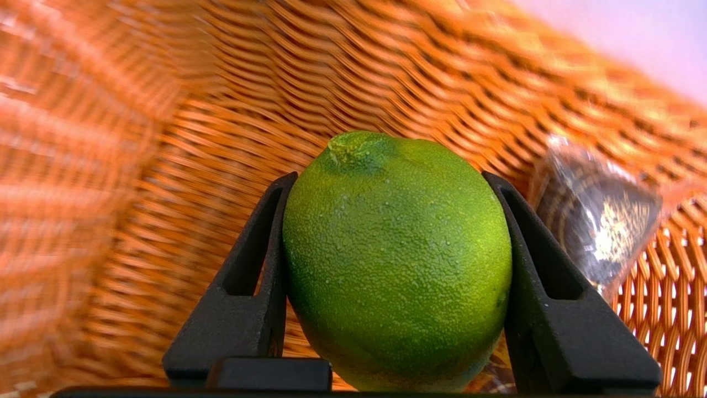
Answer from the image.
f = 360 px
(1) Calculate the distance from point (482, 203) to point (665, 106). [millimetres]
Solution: Estimated: 69 millimetres.
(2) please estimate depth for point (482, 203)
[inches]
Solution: Close to 4 inches.
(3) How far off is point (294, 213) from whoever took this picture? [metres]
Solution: That's 0.10 metres.
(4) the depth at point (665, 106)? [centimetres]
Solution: Maybe 11 centimetres.
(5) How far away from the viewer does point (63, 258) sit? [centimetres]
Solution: Looks like 13 centimetres.
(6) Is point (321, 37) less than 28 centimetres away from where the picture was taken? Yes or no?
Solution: yes
